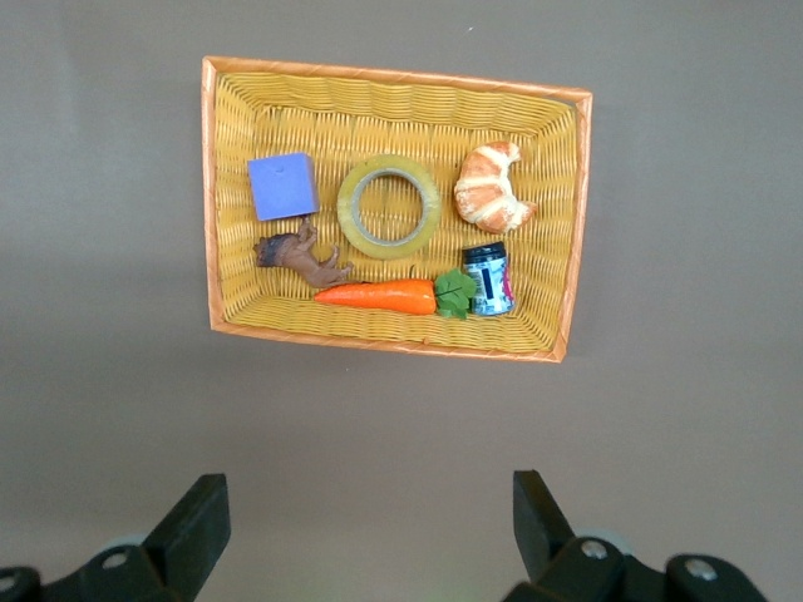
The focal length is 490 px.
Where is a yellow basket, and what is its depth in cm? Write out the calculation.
Location: (344, 116)
Edge pixels: (204, 195), (582, 226)
Span in pixels = √((582 - 204)² + (226 - 195)²) = 379 px
True span ≈ 39.7 cm
Distance = focal length · true span / span in pixels = 490 · 39.7 / 379 = 51.3 cm
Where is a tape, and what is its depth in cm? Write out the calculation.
Location: (380, 166)
Edge pixels: (389, 154), (389, 258)
Span in pixels = 258 - 154 = 104 px
True span ≈ 11.0 cm
Distance = focal length · true span / span in pixels = 490 · 11.0 / 104 = 51.8 cm
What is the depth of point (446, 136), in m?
0.549
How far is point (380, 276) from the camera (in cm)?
57.7
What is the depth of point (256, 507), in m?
0.627
